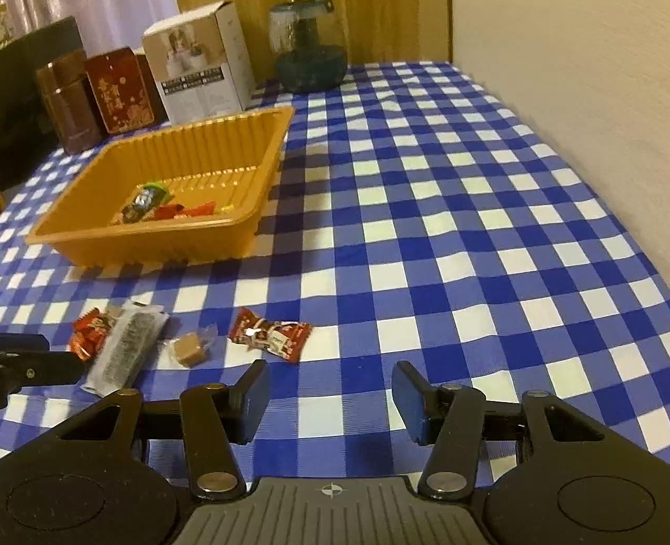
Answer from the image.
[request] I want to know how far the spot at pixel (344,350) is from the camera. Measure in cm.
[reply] The spot at pixel (344,350) appears at a camera distance of 26.3 centimeters.
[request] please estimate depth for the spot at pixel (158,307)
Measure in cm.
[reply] Seen from the camera, the spot at pixel (158,307) lies at a depth of 29.1 centimeters.
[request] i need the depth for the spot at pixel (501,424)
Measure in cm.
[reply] Seen from the camera, the spot at pixel (501,424) lies at a depth of 8.1 centimeters.
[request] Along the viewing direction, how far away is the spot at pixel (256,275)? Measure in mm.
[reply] Seen from the camera, the spot at pixel (256,275) lies at a depth of 326 millimeters.
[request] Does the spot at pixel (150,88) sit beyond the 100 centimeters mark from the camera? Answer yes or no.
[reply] no
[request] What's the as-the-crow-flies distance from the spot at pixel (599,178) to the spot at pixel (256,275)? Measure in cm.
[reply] The direct distance between the spot at pixel (599,178) and the spot at pixel (256,275) works out to 36.8 centimeters.
